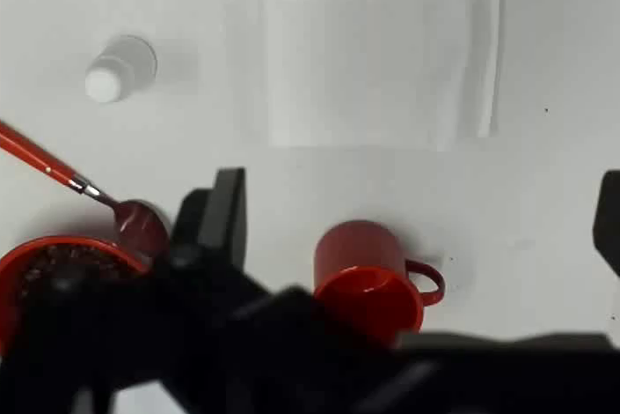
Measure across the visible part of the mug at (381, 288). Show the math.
Real span ~ 10.8 cm
Endpoints: (319, 241), (422, 318)
Apparent span = sqrt((422 - 319)**2 + (318 - 241)**2) = 129 px
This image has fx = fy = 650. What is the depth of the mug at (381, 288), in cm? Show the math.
Distance from the camera = focal length * real span / apparent span = 650 * 10.8 / 129 = 54.4 cm
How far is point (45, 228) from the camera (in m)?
0.586
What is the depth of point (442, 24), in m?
0.483
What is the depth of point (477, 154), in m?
0.550
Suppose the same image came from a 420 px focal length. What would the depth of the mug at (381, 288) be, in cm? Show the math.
Distance from the camera = focal length * real span / apparent span = 420 * 10.8 / 129 = 35.2 cm
